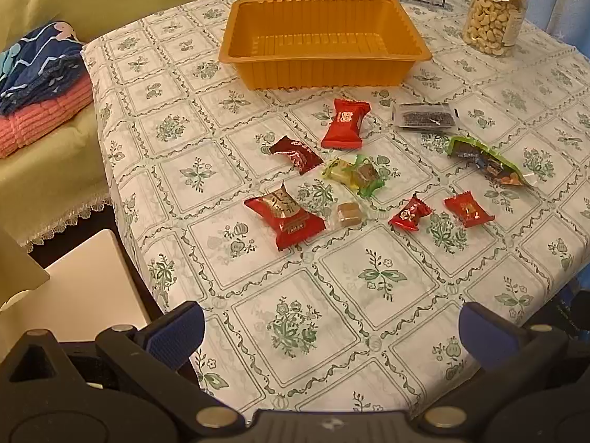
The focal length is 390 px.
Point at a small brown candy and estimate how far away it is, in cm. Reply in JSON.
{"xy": [350, 214], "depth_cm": 37.1}
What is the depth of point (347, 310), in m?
0.319
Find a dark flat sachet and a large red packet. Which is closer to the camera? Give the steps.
Dark flat sachet: at (424, 117), depth ≈ 45.5 cm
Large red packet: at (285, 217), depth ≈ 34.2 cm
Compare the depths: 34.2 < 45.5
Closer: large red packet
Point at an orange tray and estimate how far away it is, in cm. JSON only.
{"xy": [324, 75], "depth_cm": 49.5}
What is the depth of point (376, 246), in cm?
36.2
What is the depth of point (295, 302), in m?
0.322
